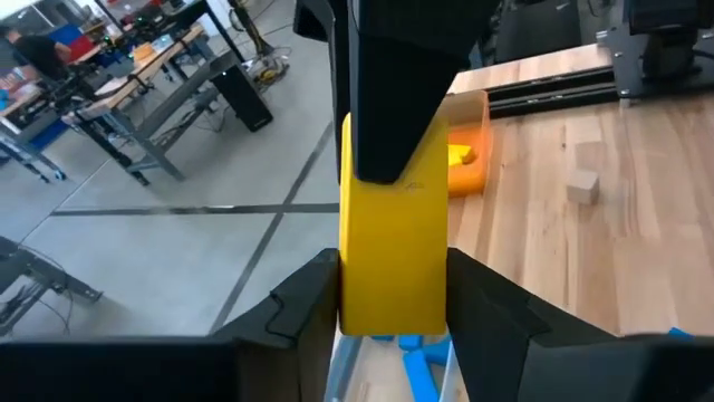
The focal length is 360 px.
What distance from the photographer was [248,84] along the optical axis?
3332mm

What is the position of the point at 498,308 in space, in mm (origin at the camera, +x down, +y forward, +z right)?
(20, 70, 27)

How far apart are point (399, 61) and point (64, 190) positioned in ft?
18.89

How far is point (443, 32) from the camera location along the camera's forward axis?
0.261ft

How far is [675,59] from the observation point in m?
0.49

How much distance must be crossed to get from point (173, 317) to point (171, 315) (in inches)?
1.01

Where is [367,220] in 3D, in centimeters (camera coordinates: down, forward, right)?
(0.4, 9.4, 0.2)

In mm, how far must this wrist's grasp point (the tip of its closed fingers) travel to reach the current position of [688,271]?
409

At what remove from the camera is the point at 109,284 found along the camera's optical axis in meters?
2.70

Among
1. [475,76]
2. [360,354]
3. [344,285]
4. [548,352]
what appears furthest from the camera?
[475,76]

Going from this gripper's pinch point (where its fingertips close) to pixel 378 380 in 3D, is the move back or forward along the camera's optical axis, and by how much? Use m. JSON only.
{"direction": "forward", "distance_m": 0.305}

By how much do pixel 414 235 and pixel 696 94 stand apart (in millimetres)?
631

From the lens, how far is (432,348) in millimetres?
392

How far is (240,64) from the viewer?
3299mm

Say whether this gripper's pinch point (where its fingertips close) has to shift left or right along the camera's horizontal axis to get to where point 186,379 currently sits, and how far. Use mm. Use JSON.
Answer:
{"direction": "left", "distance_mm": 27}

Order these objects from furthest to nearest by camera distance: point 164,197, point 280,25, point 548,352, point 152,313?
point 280,25 > point 164,197 > point 152,313 > point 548,352

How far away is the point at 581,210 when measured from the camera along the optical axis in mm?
455

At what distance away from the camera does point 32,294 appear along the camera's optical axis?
8.384ft

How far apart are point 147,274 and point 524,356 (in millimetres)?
3001

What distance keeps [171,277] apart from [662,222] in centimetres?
264.8

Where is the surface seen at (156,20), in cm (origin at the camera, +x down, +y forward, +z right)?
(-185.4, 361.4, -204.6)

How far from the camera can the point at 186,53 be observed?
3.72 m

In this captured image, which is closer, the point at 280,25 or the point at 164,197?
the point at 164,197

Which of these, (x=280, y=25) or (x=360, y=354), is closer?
(x=360, y=354)

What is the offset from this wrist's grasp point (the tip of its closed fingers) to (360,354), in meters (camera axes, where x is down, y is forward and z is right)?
(0.166, 0.335, -0.008)

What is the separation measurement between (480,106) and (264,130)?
3.12 metres
